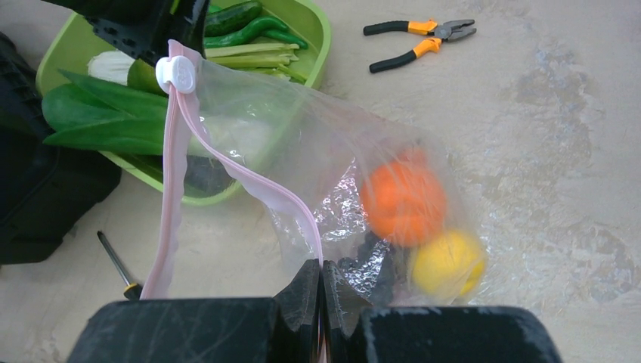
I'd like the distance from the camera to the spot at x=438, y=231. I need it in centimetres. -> It's 30.5 cm away.
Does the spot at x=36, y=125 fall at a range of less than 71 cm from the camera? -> Yes
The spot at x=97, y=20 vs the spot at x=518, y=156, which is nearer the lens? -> The spot at x=97, y=20 sits closer.
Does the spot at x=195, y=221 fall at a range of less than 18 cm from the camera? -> No
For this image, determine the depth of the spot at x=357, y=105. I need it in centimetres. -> I'd estimate 41.5 cm.
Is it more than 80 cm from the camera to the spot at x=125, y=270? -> No
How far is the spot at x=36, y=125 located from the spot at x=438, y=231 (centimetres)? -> Roughly 43.9 cm in a straight line.
